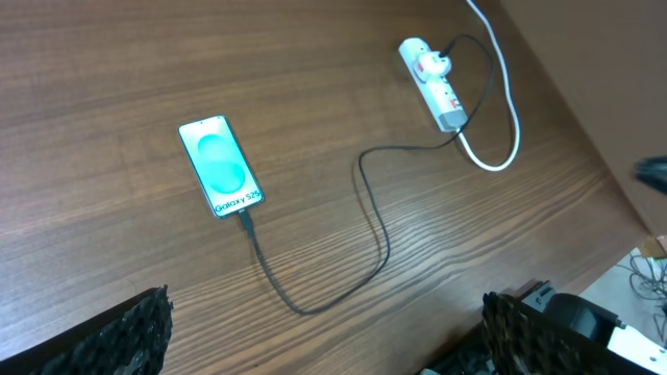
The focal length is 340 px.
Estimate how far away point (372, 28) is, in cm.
68.6
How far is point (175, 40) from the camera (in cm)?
52.4
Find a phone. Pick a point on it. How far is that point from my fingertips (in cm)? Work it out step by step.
Where the fingertips would meet: at (331, 308), depth ≈ 9.5 cm
Phone: at (230, 186), depth ≈ 46.4 cm
Ahead = object depth − fingertip depth = 46.4 − 9.5 = 36.9 cm
Right of the fingertips ≈ -14.2 cm
Down from the fingertips ≈ -3.6 cm
Distance = √(ahead² + right² + down²) = √(36.9² + (-14.2)² + (-3.6)²) = 39.7 cm
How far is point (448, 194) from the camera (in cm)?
60.1
